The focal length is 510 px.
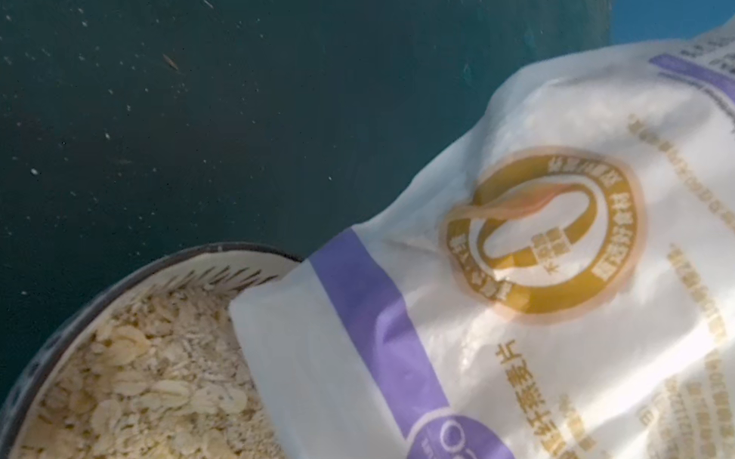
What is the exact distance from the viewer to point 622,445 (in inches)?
3.62

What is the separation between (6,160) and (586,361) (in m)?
0.153

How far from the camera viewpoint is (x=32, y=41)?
0.514ft

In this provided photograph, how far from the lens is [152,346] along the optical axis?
12.8 centimetres

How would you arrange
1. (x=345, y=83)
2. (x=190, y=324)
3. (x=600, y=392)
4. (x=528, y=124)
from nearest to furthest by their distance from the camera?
(x=600, y=392)
(x=528, y=124)
(x=190, y=324)
(x=345, y=83)

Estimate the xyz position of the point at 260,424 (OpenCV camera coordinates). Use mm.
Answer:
(-30, 53, 144)

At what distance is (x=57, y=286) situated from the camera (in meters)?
0.155

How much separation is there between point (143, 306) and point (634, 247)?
11.3cm

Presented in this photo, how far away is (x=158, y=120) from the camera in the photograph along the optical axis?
0.180m

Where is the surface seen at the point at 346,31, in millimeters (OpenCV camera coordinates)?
(-8, -83, 250)

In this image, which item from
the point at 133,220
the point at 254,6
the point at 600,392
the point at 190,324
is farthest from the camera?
the point at 254,6

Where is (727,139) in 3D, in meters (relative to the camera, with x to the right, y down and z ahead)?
(0.077, -0.018, 0.102)

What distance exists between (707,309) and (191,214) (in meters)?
0.159

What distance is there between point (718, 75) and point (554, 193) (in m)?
0.048

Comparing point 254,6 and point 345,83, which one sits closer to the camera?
point 254,6

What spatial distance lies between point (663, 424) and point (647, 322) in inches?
0.78

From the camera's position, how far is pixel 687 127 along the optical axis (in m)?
0.105

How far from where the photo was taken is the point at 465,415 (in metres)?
0.095

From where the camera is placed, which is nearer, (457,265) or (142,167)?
(457,265)

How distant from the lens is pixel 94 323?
0.357 feet

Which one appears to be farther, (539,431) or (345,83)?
(345,83)

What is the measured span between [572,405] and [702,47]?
3.55 inches

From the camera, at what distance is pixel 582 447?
9.2 centimetres
